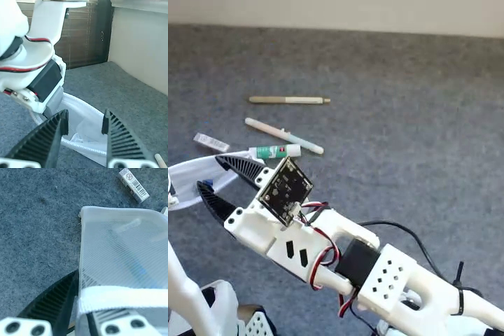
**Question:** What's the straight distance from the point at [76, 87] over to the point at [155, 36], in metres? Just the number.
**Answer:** 0.312

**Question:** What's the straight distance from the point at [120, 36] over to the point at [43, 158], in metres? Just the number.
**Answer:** 0.651

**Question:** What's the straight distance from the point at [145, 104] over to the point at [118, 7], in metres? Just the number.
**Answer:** 0.398

